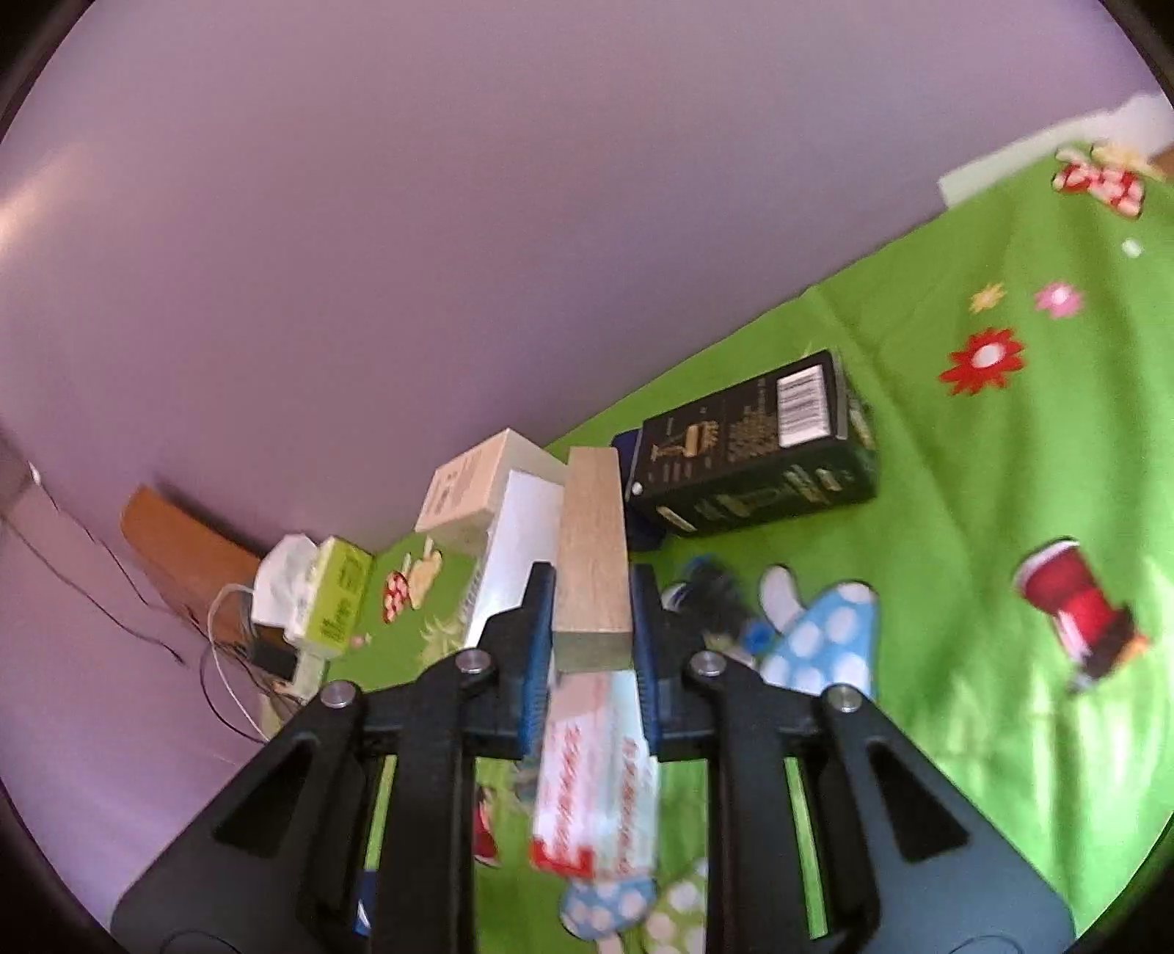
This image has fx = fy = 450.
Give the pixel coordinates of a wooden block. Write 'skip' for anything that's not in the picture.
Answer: column 593, row 551
